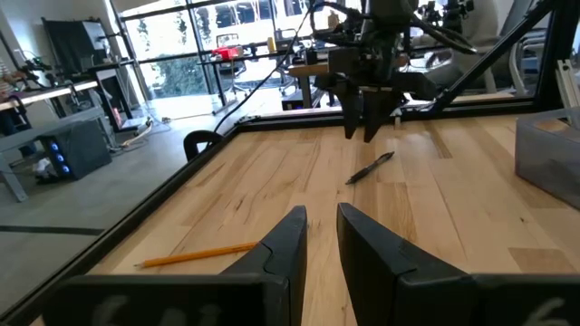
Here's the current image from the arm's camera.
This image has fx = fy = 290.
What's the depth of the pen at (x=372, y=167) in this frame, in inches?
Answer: About 20.0 in
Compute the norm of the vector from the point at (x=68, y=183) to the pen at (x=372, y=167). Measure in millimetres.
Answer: About 3515 mm
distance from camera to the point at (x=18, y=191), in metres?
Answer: About 2.791 m
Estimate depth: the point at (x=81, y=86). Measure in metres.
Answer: About 3.300 m
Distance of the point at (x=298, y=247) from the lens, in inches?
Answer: About 2.8 in
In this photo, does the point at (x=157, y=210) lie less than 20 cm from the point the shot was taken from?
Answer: No
